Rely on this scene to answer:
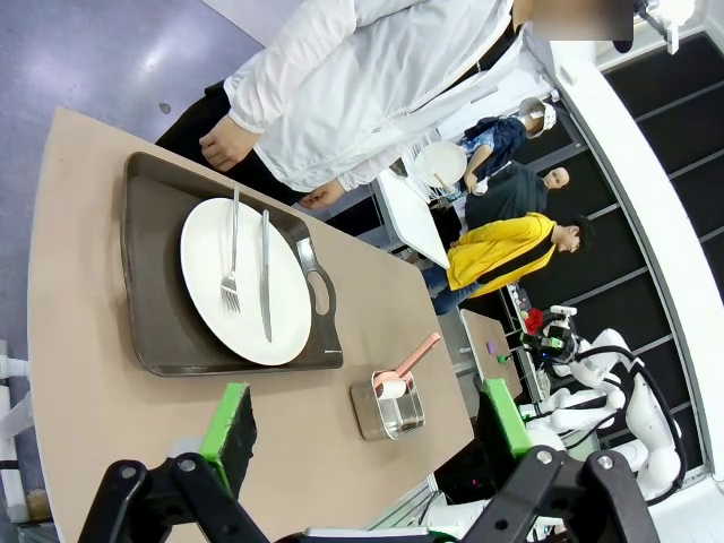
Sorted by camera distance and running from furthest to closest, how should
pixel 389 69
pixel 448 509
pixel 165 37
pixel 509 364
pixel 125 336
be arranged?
pixel 509 364, pixel 165 37, pixel 448 509, pixel 389 69, pixel 125 336

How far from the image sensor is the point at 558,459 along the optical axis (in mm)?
97

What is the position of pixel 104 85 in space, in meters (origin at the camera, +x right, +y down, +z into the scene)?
(-1.153, -0.865, 1.454)

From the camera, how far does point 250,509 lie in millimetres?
419

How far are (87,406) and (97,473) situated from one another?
6.3 cm

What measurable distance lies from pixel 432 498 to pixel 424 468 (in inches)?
15.28

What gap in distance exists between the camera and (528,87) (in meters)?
3.569

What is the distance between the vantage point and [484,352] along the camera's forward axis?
2.158 metres

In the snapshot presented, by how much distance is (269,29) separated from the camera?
2.845m

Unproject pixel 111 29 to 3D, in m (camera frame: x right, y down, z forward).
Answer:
(-1.276, -1.267, 1.550)

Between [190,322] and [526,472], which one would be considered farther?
[190,322]

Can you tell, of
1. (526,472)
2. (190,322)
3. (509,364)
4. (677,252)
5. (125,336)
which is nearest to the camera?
(526,472)

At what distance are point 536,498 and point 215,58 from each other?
9.447 feet

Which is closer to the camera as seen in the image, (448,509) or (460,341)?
(448,509)

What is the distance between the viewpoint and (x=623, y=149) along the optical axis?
3.261 meters

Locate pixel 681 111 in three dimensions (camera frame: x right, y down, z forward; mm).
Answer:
(3190, -1653, 2946)

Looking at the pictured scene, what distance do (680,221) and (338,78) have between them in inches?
147.93

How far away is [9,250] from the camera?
94.0 centimetres

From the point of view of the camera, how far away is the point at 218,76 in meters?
2.297

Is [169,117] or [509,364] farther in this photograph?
[509,364]

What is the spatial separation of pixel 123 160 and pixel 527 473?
21.55 inches

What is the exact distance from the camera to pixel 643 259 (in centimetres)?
322.9

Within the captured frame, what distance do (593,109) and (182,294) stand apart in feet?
13.948
